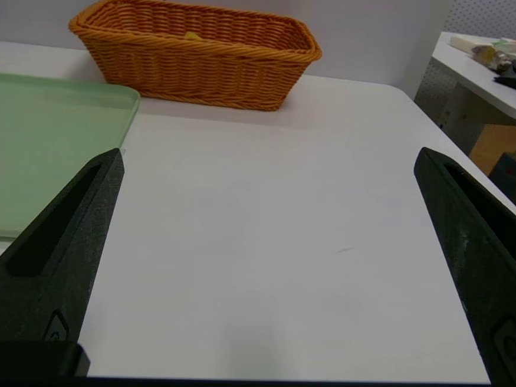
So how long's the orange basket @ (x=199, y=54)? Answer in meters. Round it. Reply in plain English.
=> The estimate for the length of the orange basket @ (x=199, y=54) is 0.25 m.
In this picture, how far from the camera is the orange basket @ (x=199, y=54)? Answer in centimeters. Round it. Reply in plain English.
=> The orange basket @ (x=199, y=54) appears at a camera distance of 42 cm.
